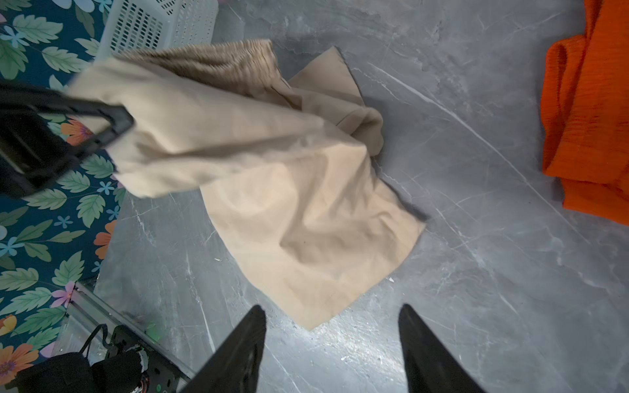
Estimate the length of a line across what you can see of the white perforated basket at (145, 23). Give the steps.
Actual size ≈ 25.9 cm
Edges: (104, 30), (217, 13)
Apparent size = √((217 − 104)² + (30 − 13)²) = 114 px
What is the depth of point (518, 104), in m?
0.267
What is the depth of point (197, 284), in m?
0.402
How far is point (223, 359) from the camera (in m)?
0.064
